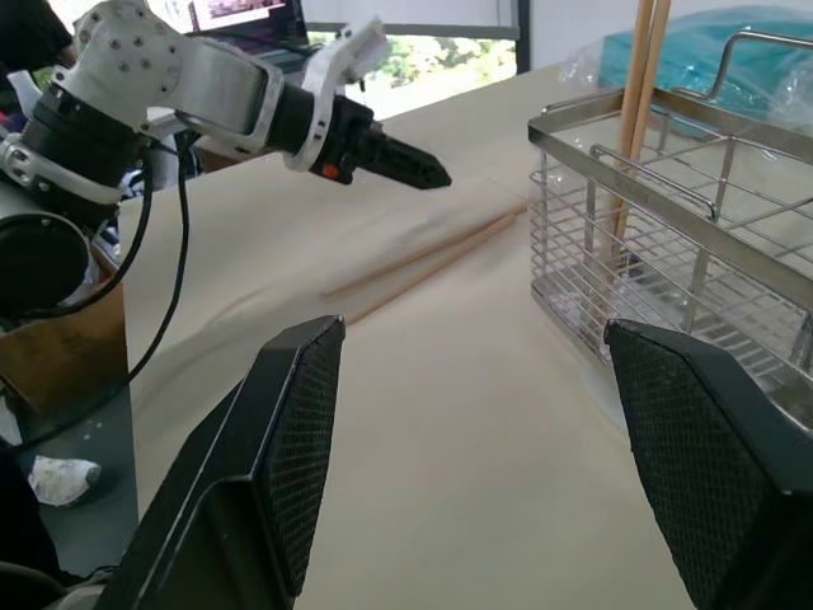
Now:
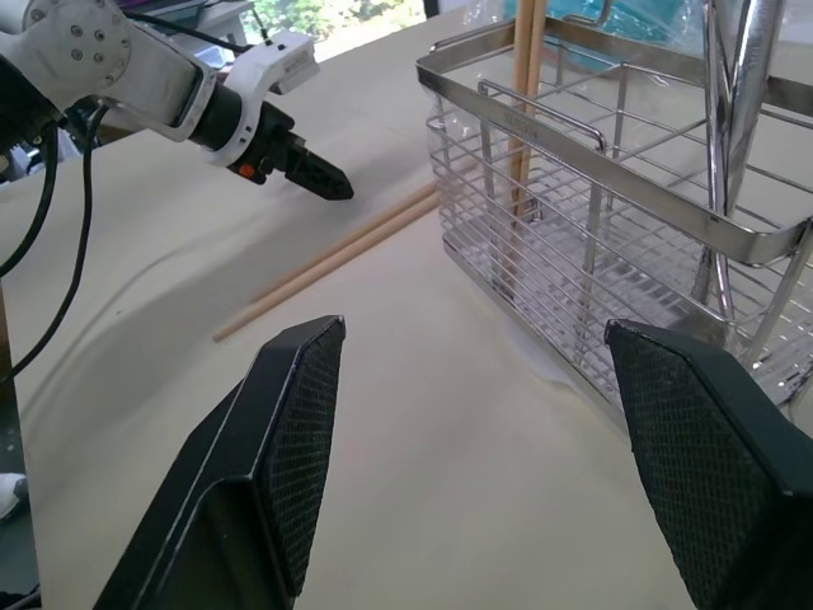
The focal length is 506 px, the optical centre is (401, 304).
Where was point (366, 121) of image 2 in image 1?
[459, 167]
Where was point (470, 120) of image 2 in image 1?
[576, 177]
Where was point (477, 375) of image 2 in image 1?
[558, 418]
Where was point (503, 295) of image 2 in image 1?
[589, 344]
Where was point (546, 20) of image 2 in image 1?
[654, 91]
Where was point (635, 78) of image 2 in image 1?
[742, 149]
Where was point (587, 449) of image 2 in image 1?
hidden
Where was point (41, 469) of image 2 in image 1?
[150, 453]
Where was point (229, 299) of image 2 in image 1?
hidden
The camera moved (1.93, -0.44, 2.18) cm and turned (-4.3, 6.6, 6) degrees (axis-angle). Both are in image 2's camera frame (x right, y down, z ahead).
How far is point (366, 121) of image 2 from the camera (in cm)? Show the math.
In image 1: (459, 167)
Lens distortion: small
Without the rotation = (459, 167) rotated by (4.3, -6.6, -6) degrees = (384, 124)
Parallax in x = 384 - 366 = 18 px
Pixels from centre = 384 - 401 = -17 px
Depth = (focal length * move right - pixels from centre * move ahead) / parallax = (506 * 1.93 - (-17) * 2.18) / 18 = (976.58 - (-37.06)) / 18 = 1013.64 / 18 = 56.3 cm
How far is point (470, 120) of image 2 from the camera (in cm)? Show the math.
In image 1: (576, 177)
Lens distortion: small
Without the rotation = (576, 177) rotated by (4.3, -6.6, -6) degrees = (500, 126)
Parallax in x = 500 - 470 = 30 px
Pixels from centre = 500 - 401 = 99 px
Depth = (focal length * move right - pixels from centre * move ahead) / parallax = (506 * 1.93 - 99 * 2.18) / 30 = (976.58 - 215.82) / 30 = 760.76 / 30 = 25.4 cm
